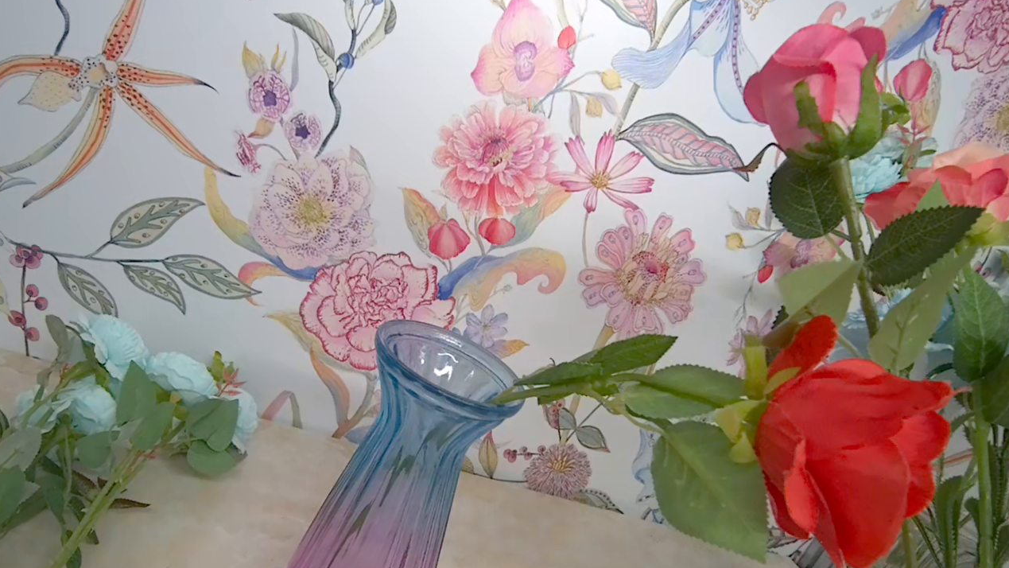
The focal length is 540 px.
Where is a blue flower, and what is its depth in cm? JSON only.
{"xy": [115, 342], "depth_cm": 42.5}
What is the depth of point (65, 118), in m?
0.47
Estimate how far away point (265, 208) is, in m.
0.52
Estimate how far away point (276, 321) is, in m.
0.55
